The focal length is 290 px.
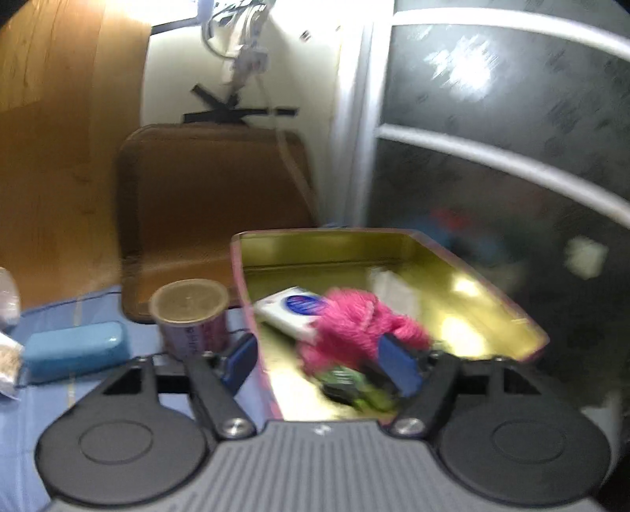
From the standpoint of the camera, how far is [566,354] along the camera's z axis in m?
0.37

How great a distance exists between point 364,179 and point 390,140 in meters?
0.11

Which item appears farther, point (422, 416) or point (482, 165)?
point (482, 165)

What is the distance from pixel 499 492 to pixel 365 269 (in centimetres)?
44.9

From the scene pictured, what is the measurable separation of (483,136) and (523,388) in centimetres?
48.2

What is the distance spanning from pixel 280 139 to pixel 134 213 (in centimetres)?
28.9

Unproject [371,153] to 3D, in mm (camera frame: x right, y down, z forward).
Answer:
(108, -258, 602)

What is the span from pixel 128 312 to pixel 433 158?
567 mm

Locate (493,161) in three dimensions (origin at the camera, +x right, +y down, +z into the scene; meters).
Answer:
(0.291, -0.185, 0.412)

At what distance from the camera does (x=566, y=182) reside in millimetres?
321

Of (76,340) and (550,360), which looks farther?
(550,360)

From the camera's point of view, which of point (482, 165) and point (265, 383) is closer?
point (265, 383)

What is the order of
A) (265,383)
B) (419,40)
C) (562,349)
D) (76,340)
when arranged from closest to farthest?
(265,383)
(76,340)
(562,349)
(419,40)

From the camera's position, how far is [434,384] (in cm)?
7.7

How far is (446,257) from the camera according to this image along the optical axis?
418mm

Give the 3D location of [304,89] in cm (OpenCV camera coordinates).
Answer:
(-3.5, -37.2, 52.0)

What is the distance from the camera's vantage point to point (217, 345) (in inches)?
11.14

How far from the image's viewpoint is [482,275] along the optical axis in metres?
0.48

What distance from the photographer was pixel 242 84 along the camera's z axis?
0.41m

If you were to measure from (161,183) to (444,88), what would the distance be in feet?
1.71

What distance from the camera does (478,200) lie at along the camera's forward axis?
0.46 meters

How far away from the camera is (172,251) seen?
17.18 inches

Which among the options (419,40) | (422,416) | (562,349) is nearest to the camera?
(422,416)
